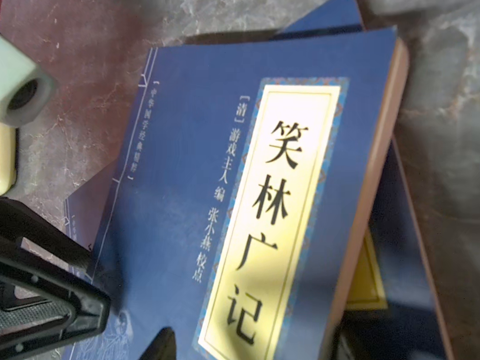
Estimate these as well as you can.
Q1. Calling sorted(objects, key=lambda o: o.y) on pixel coordinates with y pointing down, which is first, the yellow title label at pixel 240,331 or the blue book at pixel 231,234?
A1. the blue book

Q2. Turn the image a quarter turn counterclockwise. Which of the blue book at pixel 231,234 or the yellow title label at pixel 240,331 would then be further right?
A2. the yellow title label

